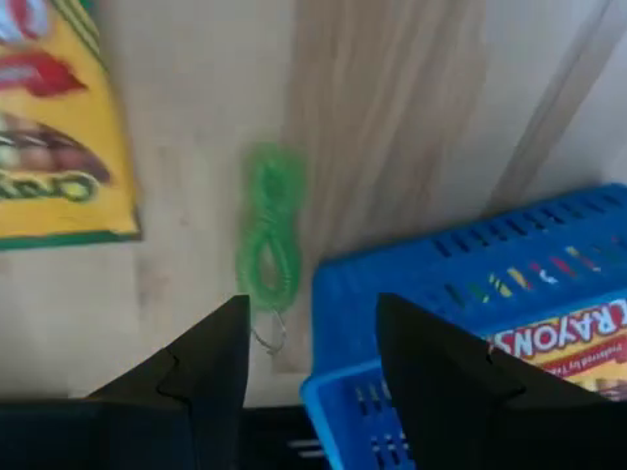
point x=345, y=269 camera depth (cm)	17
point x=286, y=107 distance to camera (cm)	13
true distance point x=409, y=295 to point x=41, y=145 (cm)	12
